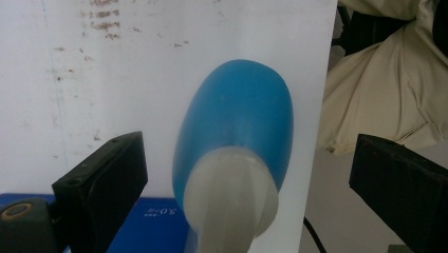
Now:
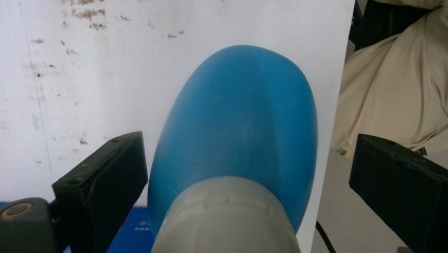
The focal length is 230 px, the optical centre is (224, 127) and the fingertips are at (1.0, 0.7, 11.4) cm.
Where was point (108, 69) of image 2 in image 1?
[120, 73]
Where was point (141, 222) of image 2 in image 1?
[149, 210]
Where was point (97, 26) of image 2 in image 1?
[112, 36]
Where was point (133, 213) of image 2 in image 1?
[141, 202]
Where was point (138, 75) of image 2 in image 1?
[147, 79]
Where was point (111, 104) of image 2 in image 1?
[123, 105]
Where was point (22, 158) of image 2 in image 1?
[41, 153]
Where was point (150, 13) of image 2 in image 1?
[159, 25]
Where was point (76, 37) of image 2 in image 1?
[93, 46]
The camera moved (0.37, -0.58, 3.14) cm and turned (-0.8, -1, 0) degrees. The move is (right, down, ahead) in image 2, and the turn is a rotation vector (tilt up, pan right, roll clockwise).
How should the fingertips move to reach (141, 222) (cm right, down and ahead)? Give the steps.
In image 1: (149, 210)
Lens distortion: small
Corrected for the turn = (149, 210) rotated by (0.8, 1, 0) degrees = (154, 206)
Shift in y = 206 - 222 = -16 px
Pixels from centre = 206 - 127 = 79 px
Depth = (focal length * move down - pixels from centre * move ahead) / shift = (230 * (-0.58) - 79 * 3.14) / (-16) = (-133.4 - 248.06) / (-16) = -381.46 / (-16) = 23.8 cm
Right of the camera: about -8.7 cm
Down from the camera: about 10.0 cm
Offset = (right, down, depth) - fingertips = (-8.7, 10.0, 23.8) - (1.0, 0.7, 11.4) = (-9.7, 9.3, 12.4) cm
Between the fingers? no
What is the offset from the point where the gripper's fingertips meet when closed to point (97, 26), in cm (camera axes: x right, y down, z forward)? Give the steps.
In image 1: (112, 36)
Lens distortion: small
Corrected for the turn = (112, 36) rotated by (0.8, 1, 0) degrees = (116, 33)
Shift in x = 116 - 97 = 19 px
Pixels from centre = 116 - 224 = -108 px
Depth = (focal length * move right - pixels from centre * move ahead) / shift = (230 * 0.37 - (-108) * 3.14) / 19 = (85.1 - (-339.12)) / 19 = 424.22 / 19 = 22.3 cm
Right of the camera = (x - centre x) * depth / focal length = (97 - 224) * 22.3 / 230 = -12.3 cm
Down from the camera = (y - centre y) * depth / focal length = (26 - 127) * 22.3 / 230 = -9.8 cm
Offset = (right, down, depth) - fingertips = (-12.3, -9.8, 22.3) - (1.0, 0.7, 11.4) = (-13.3, -10.5, 10.9) cm
Between the fingers? no
